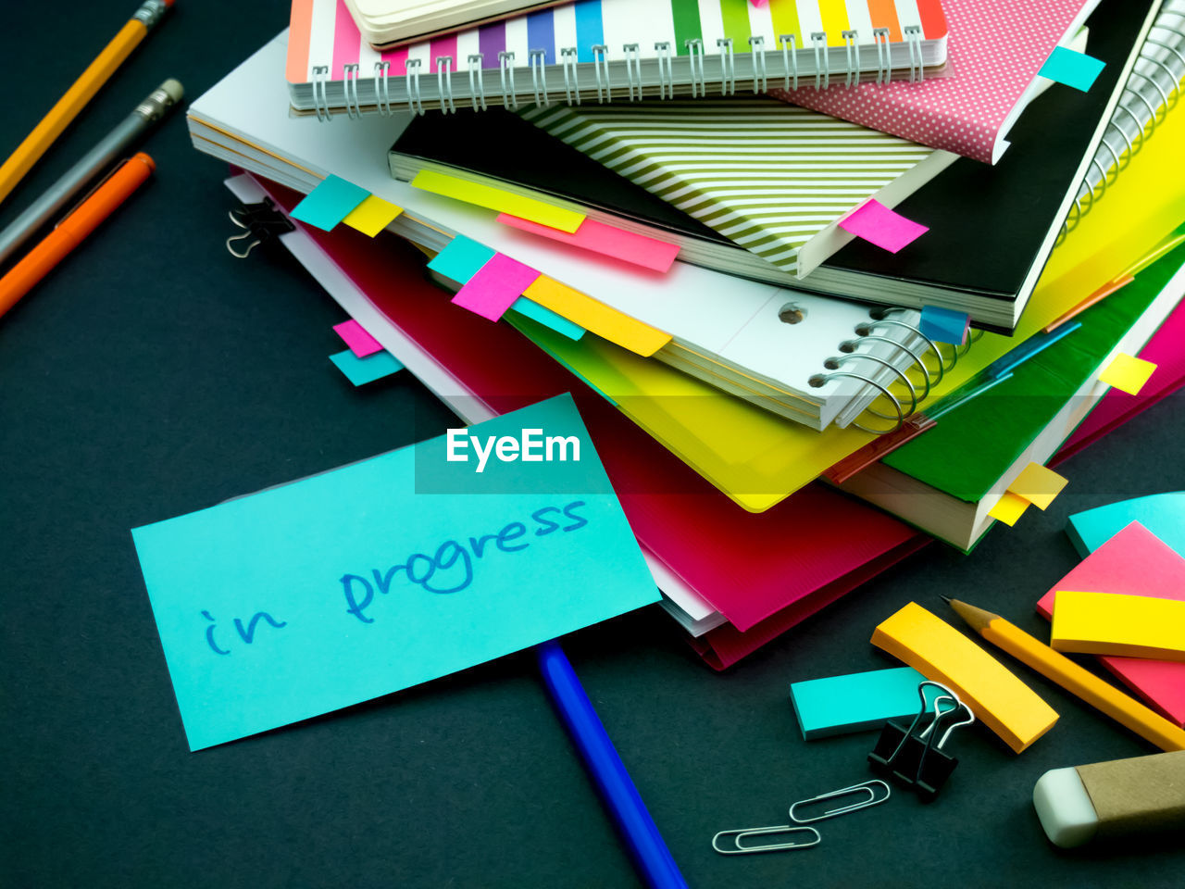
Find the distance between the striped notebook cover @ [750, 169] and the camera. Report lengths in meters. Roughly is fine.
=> 0.45 m.
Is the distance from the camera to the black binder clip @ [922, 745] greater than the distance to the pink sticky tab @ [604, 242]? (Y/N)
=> N.
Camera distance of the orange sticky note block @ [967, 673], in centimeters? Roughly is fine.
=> It's 42 cm away.
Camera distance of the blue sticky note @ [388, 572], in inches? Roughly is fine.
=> Roughly 17 in from the viewpoint.
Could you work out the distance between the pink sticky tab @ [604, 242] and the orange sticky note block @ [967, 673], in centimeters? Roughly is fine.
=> About 15 cm apart.
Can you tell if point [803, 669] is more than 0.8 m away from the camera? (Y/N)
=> N.
